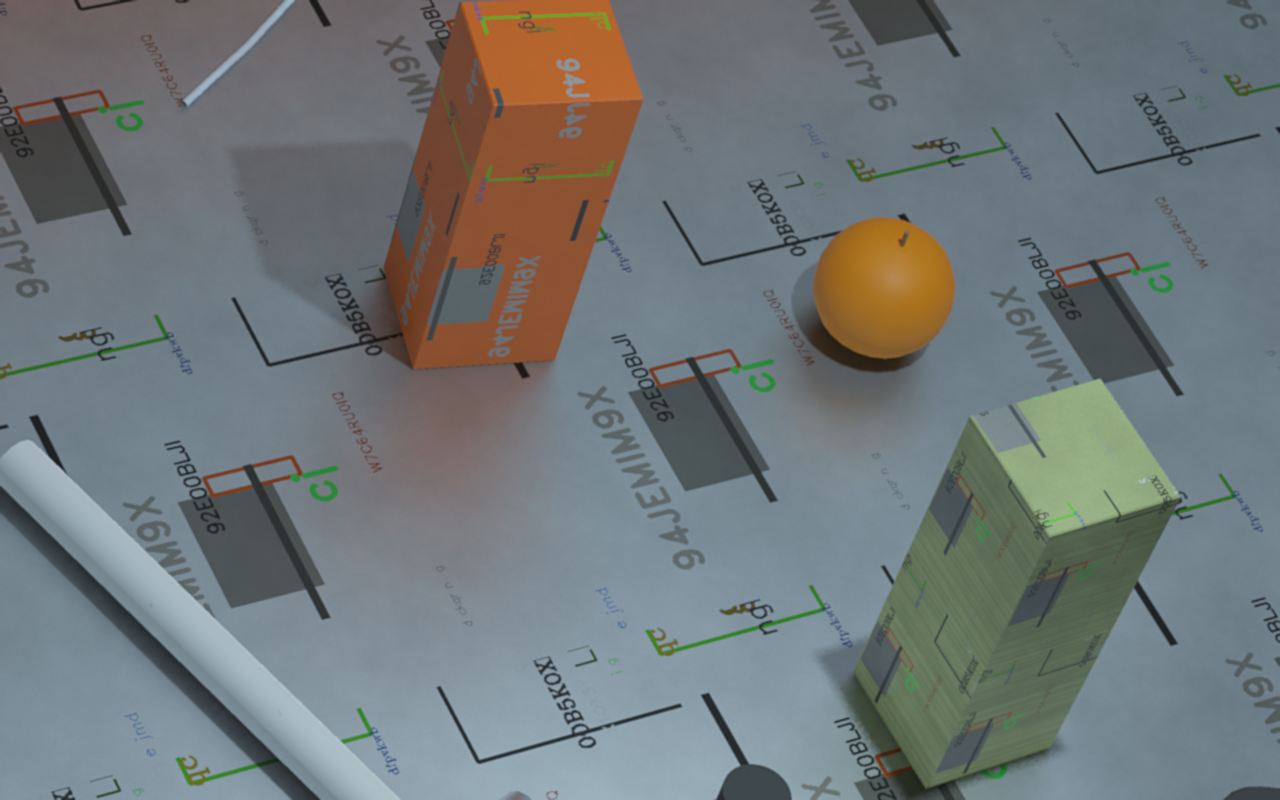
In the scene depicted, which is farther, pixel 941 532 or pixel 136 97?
pixel 136 97

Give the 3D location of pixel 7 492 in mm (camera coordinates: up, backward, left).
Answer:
(-43, -2118, 296)

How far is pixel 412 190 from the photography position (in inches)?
86.76

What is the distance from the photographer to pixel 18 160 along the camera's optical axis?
224.9 centimetres

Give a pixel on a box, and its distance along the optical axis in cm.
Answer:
(1014, 581), 201.8 cm

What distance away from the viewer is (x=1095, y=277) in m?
2.37

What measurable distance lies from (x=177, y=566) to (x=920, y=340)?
40.3 centimetres

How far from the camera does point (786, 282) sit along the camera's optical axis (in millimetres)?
2316

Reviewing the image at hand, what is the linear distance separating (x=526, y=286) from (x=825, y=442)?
0.18 m

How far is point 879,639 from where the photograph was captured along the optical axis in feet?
7.01

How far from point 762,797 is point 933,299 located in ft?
1.41

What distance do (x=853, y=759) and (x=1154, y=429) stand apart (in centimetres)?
28.6

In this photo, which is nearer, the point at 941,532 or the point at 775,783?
the point at 775,783

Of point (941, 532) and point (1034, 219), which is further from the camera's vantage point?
point (1034, 219)

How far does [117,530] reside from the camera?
2088mm

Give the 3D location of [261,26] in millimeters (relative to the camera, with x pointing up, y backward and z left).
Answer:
(193, -2340, 196)

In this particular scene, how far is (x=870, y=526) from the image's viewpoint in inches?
87.65

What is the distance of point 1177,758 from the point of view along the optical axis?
2.18m
